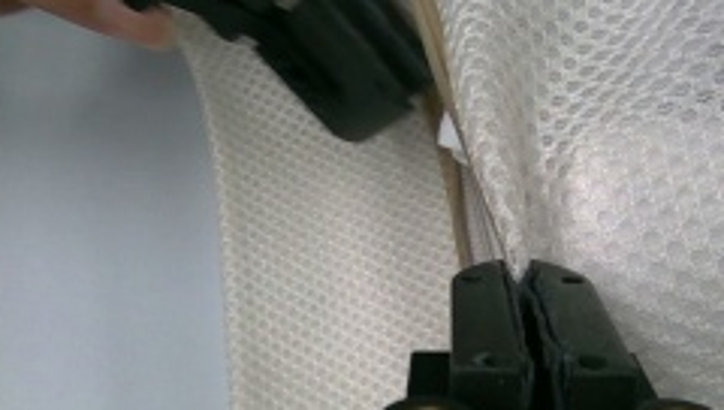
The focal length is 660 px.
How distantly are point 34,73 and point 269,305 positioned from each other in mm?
158

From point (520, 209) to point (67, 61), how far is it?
0.215m

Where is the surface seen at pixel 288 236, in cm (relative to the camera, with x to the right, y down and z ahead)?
(-2.2, 1.0, 20.5)

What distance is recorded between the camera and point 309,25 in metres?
0.165

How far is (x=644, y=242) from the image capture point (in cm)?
13.2

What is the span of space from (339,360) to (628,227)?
0.091 meters

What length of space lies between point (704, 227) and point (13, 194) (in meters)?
0.242

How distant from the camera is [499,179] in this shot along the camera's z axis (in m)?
0.143

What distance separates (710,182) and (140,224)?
0.187 metres

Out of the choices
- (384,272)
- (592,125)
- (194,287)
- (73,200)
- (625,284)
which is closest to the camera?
(625,284)

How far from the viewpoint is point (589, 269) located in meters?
0.140

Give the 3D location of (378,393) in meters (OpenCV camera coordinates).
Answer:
(0.005, 0.052, 0.179)

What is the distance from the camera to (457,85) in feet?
0.527

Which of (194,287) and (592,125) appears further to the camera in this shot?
(194,287)

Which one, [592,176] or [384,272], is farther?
[384,272]

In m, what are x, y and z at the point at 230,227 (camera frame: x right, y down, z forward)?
(-0.040, 0.008, 0.212)

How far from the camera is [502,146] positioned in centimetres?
14.9

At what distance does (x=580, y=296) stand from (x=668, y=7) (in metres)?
0.100

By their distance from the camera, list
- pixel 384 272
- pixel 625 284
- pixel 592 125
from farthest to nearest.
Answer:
pixel 384 272 → pixel 592 125 → pixel 625 284

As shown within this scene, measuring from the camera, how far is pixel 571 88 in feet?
0.528

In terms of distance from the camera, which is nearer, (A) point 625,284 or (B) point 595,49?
(A) point 625,284

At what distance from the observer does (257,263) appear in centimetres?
20.6

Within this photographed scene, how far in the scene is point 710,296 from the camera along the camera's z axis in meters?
0.122
